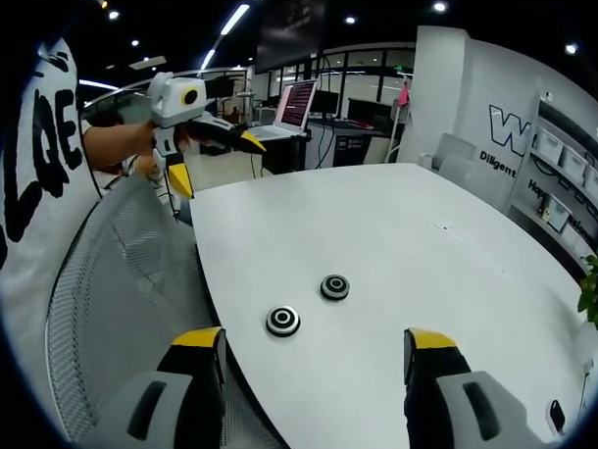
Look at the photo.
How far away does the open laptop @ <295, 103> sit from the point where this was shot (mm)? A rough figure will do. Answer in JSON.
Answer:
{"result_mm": 813}
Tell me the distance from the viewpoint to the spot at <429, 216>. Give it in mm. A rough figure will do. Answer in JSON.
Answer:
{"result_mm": 543}
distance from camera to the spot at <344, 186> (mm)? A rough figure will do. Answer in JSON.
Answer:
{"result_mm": 654}
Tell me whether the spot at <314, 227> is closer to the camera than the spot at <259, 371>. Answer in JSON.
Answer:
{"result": false}
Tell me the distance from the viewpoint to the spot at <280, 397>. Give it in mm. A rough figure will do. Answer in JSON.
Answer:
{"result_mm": 172}
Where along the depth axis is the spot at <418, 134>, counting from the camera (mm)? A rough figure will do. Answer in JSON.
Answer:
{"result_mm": 2125}
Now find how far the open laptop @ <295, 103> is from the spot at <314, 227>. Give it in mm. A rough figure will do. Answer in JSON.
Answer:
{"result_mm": 658}
